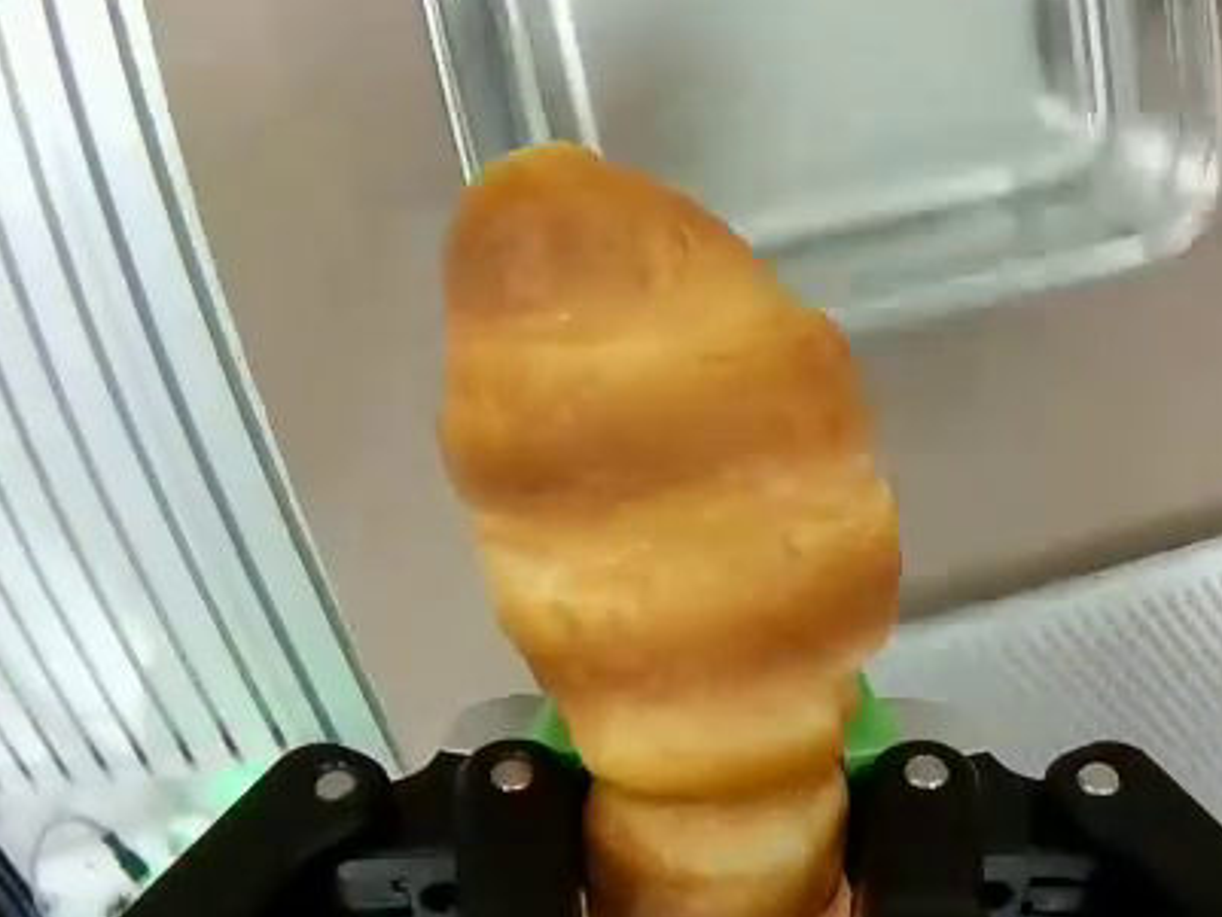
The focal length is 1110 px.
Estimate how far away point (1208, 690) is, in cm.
39.5
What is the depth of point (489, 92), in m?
0.25
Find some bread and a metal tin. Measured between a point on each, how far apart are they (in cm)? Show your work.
Bread: at (653, 421), depth ≈ 10.0 cm
Metal tin: at (882, 1), depth ≈ 29.2 cm
Difference across the image ≈ 11.1 cm
Depth difference = 29.2 - 10.0 = 19.2 cm
Total distance = √(difference across the image² + depth difference²) = √(11.1² + 19.2²) = 22.2 cm
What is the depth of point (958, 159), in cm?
30.6
